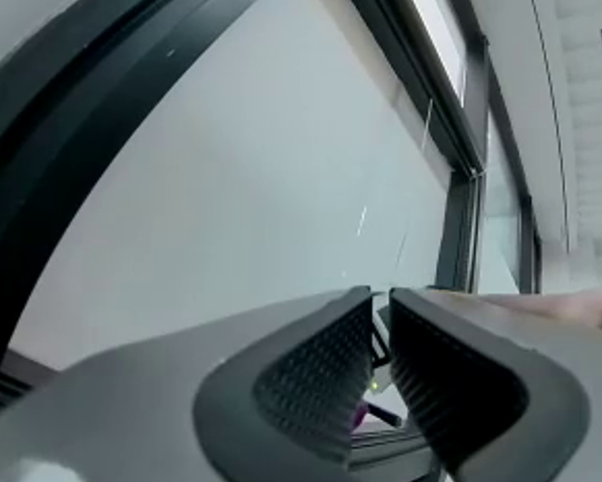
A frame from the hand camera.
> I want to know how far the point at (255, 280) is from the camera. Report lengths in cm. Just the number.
44.3
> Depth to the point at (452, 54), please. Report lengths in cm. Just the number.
115.1
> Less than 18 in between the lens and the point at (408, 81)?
no
